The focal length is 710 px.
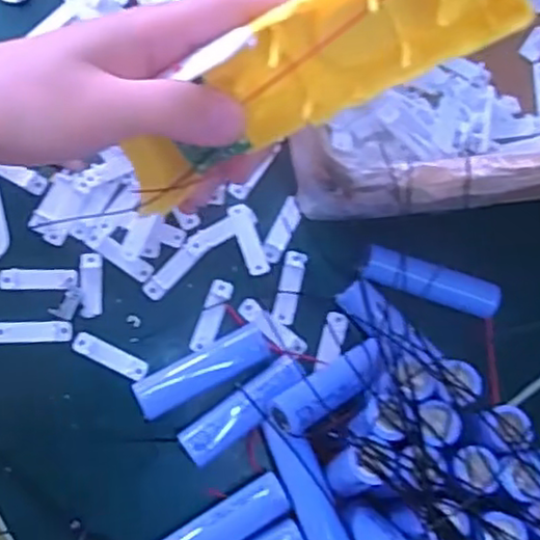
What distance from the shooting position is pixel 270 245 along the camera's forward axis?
0.36m

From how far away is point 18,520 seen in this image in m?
0.33

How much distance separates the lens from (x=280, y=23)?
23.2 cm

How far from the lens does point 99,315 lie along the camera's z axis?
13.67 inches

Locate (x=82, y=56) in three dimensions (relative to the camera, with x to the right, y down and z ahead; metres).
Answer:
(-0.064, -0.073, 0.232)

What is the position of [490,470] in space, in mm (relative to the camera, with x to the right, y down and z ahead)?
(85, 78, 300)

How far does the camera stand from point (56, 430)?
33.7cm

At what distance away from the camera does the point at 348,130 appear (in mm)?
342

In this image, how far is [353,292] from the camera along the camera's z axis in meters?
0.36

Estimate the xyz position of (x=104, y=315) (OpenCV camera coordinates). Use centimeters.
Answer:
(-8.3, 2.2, 34.9)

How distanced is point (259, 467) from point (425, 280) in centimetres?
12.0

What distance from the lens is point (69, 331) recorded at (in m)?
0.34

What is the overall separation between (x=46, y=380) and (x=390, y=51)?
0.723ft

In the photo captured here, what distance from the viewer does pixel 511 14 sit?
22.0cm
